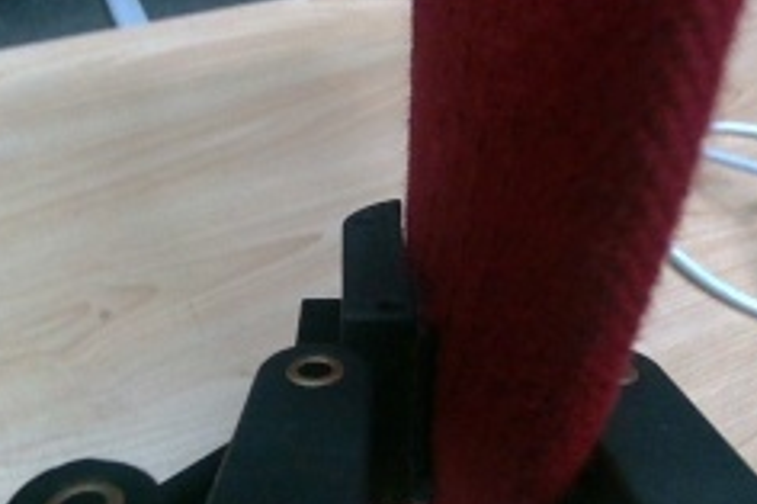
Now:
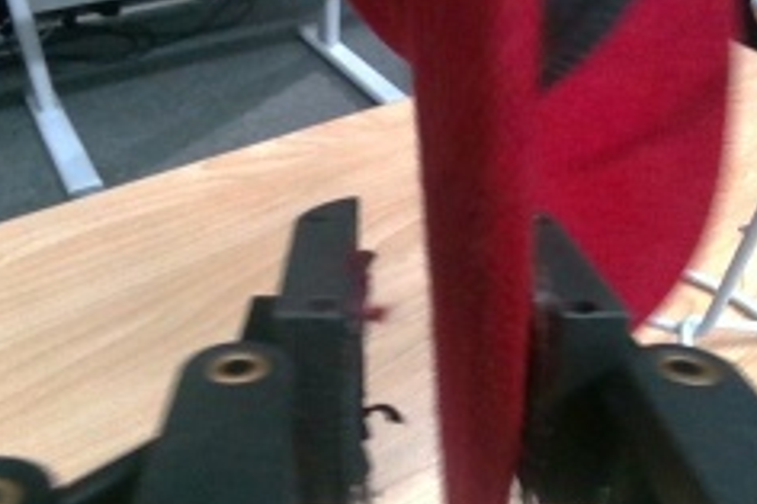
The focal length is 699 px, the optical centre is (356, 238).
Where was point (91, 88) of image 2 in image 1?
out of view
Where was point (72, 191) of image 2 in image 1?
hidden
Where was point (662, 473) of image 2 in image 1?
on the gripper
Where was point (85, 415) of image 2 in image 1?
[201, 200]
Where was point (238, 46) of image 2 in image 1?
out of view
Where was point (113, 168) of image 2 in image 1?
hidden
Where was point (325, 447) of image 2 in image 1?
on the gripper
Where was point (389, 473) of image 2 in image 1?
hidden
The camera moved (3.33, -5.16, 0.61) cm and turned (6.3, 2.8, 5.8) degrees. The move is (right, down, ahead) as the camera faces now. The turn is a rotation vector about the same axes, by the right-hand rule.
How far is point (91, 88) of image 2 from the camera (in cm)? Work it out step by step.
Match in image 1: out of view, so can't triangulate
Depth by eye ≈ 172.5 cm
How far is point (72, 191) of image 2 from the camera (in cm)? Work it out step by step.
Match in image 1: hidden, so can't triangulate
Depth by eye ≈ 135.5 cm
